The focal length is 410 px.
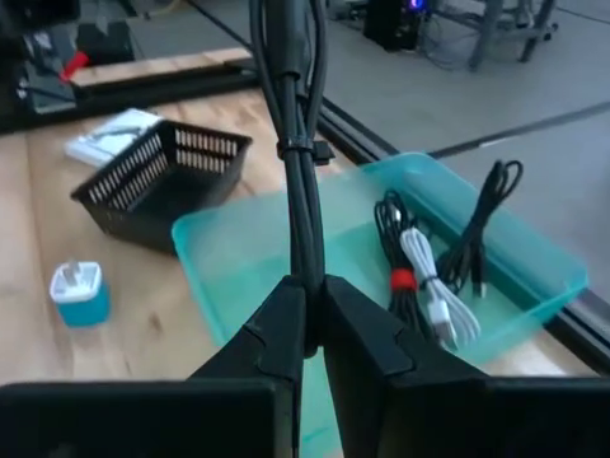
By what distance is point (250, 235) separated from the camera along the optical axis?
362 millimetres

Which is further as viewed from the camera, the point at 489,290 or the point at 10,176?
the point at 10,176

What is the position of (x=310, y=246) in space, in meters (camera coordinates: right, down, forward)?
(0.001, 0.004, 0.106)

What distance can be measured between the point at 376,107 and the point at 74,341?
2.427 m

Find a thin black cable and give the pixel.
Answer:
(299, 152)

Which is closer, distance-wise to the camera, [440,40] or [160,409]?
[160,409]

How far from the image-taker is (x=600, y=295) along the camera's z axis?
1534 millimetres

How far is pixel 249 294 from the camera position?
34.6 cm

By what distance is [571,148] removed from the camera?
228.4 centimetres

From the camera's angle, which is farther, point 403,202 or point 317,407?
point 403,202

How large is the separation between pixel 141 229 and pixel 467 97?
2.747 m

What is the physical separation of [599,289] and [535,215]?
1.317ft

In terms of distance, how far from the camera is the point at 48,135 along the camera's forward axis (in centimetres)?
50.4

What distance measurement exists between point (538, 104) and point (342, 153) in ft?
8.795

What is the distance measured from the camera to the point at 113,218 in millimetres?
351

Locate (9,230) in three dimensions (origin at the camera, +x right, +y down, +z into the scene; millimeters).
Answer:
(-285, 2, 378)

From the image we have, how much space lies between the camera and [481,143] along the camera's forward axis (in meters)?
2.256

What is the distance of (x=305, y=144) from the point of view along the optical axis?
0.113 m
